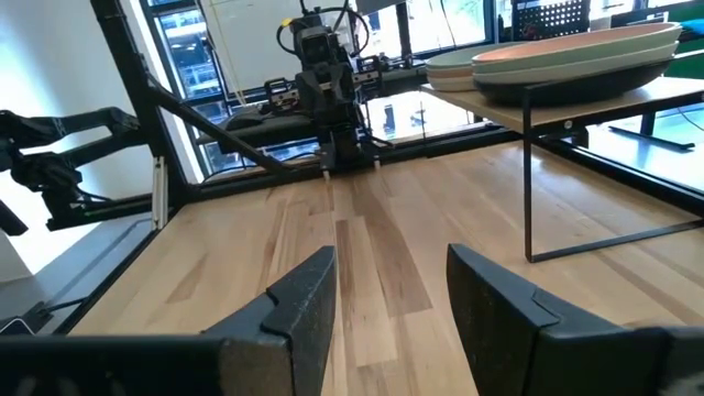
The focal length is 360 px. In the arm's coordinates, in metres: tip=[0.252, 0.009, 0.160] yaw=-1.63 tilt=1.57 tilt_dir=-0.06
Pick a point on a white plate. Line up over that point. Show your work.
White plate: pixel (561, 72)
Going straight down, the gripper lands: below the image
Offset right in the image ≈ 0.181 m
Offset up in the image ≈ 0.251 m
Image right, in the arm's axes = (cos(yaw), sin(yaw)) = (cos(-1.63), sin(-1.63)) = (-0.059, -0.998)
Image up, in the arm's axes = (-sin(yaw), cos(yaw)) = (0.998, -0.059)
Move = offset right × image right + offset up × image up = 0.181 × (-0.059, -0.998) + 0.251 × (0.998, -0.059) = (0.240, -0.195) m
Goal = tip + move = (0.252, 0.009) + (0.240, -0.195) = (0.492, -0.186) m
Distance to move = √(0.240² + (-0.195)²) = 0.309 m
Lined up before the move (within 0.02 m)? 0.309 ≥ 0.02, so no
